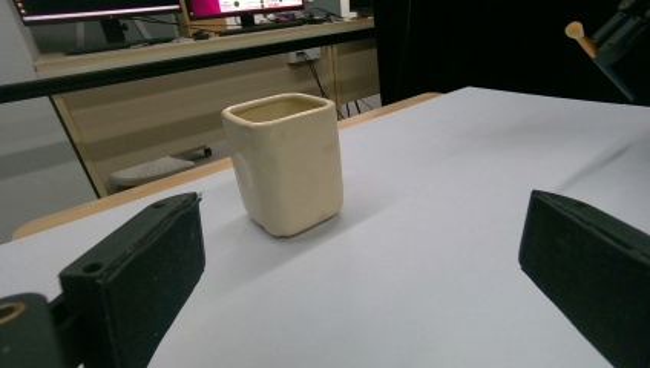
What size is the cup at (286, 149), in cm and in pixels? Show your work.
Actual size ≈ 12.9 cm
Opposite edges: (274, 95), (305, 228)
Size in pixels = √((305 − 274)² + (228 − 95)²) = 137 px
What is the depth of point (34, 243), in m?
0.336
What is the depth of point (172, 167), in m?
1.804
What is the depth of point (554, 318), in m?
0.198
